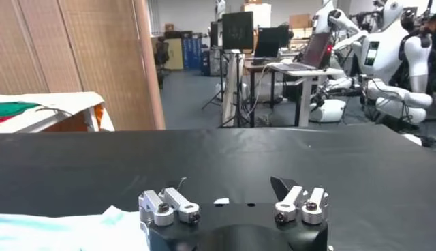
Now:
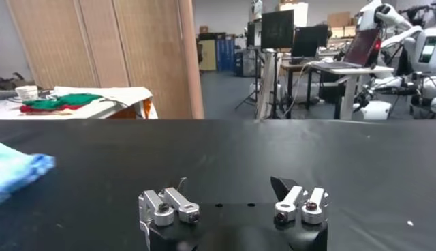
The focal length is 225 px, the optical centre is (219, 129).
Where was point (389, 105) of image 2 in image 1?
[343, 103]
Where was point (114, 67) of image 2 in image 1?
[63, 69]
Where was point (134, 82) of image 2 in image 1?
[87, 85]
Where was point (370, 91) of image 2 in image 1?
[325, 91]
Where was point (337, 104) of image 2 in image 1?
[297, 104]
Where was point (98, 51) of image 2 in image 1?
[44, 51]
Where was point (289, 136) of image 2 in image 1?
[232, 149]
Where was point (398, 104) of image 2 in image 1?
[350, 102]
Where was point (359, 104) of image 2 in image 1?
[316, 104]
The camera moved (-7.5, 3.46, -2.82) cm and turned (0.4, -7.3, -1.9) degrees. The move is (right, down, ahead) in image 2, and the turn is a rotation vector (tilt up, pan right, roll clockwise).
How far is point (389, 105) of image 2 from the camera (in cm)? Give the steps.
Match in image 1: (343, 103)
Lens distortion: small
Corrected for the turn = (343, 103) rotated by (-0.4, 7.3, 1.9) degrees = (384, 107)
Shift in x = 384 − 389 = -5 px, too small to triangulate
Estimated depth ≈ 252.9 cm
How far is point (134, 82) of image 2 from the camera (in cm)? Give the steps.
Match in image 1: (87, 85)
Lens distortion: small
Corrected for the turn = (87, 85) rotated by (-0.4, 7.3, 1.9) degrees = (125, 86)
Shift in x = 125 − 134 = -9 px, too small to triangulate
Estimated depth ≈ 190.5 cm
